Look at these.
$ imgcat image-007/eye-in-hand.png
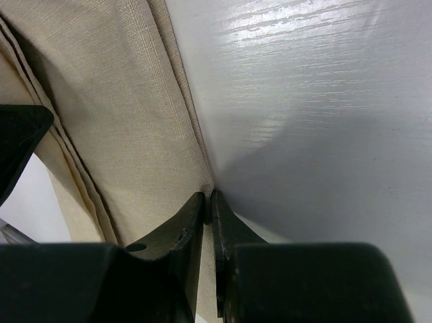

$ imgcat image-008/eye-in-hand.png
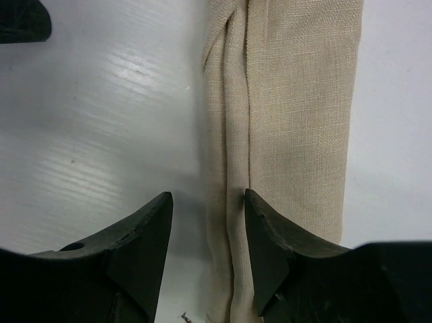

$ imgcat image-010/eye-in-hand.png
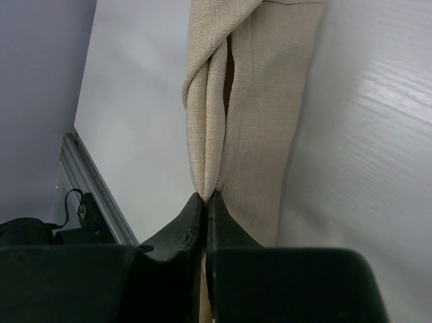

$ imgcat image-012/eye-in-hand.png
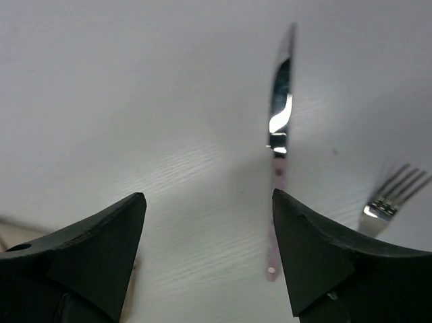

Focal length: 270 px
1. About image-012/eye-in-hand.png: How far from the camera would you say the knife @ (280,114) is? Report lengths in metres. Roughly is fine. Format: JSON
{"estimate_m": 0.24}
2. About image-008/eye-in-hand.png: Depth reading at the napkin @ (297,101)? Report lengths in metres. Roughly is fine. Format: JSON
{"estimate_m": 0.16}
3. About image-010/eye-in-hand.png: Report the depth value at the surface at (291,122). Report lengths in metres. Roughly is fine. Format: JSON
{"estimate_m": 0.16}
